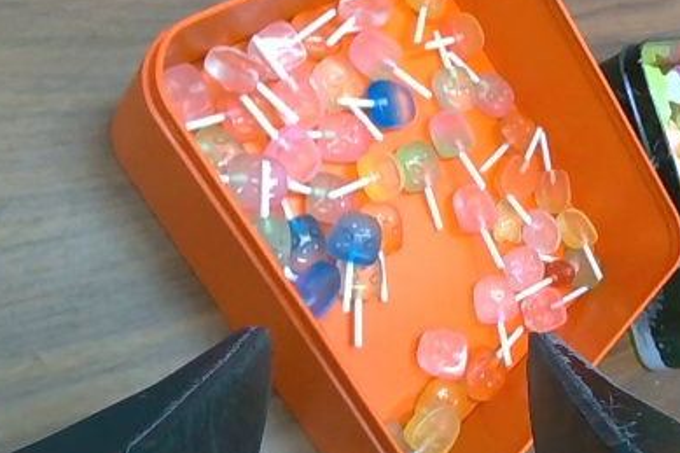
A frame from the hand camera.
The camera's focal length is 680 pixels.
In the pointing direction, the distance still to close between the jaws and the orange tray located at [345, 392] is 26 mm.
